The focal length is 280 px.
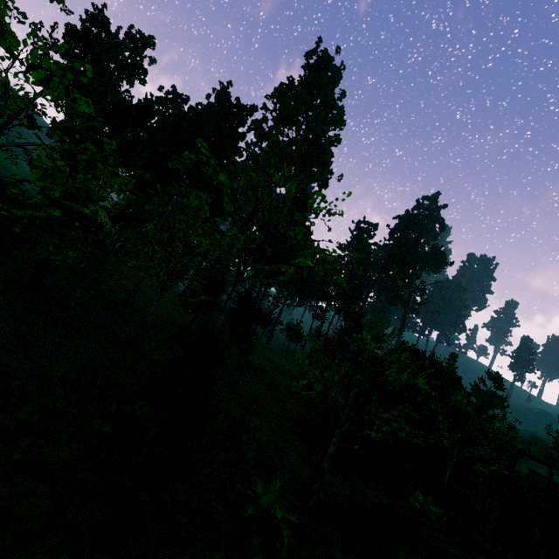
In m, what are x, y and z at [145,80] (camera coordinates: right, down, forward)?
(-20.46, -30.33, 42.66)

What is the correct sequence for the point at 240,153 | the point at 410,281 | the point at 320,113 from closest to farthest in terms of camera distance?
the point at 320,113, the point at 240,153, the point at 410,281

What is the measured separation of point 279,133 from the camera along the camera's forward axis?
49.1m

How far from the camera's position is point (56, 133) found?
7.87 meters

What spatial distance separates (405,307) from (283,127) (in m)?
53.0

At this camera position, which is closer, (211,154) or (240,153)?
(211,154)

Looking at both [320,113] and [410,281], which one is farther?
[410,281]

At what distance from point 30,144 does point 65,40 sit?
3778 cm

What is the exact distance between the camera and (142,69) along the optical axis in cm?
4169

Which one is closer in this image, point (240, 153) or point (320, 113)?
point (320, 113)

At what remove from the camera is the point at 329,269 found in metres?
15.3

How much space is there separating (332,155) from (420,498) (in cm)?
4964

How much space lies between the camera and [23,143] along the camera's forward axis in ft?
21.9

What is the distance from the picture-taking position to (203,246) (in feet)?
55.0

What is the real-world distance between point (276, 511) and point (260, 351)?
119 feet

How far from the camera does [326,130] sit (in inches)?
1976

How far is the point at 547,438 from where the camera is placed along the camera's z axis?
70125mm

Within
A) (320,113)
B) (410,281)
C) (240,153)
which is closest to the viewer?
(320,113)

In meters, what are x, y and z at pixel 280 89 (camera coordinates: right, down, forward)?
(0.20, -29.72, 43.72)

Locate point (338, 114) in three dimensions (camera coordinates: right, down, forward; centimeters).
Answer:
(1094, -3054, 5184)

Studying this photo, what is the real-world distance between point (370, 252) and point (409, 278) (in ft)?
36.6

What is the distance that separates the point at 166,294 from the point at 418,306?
5497 centimetres

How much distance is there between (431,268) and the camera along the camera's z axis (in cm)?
7025
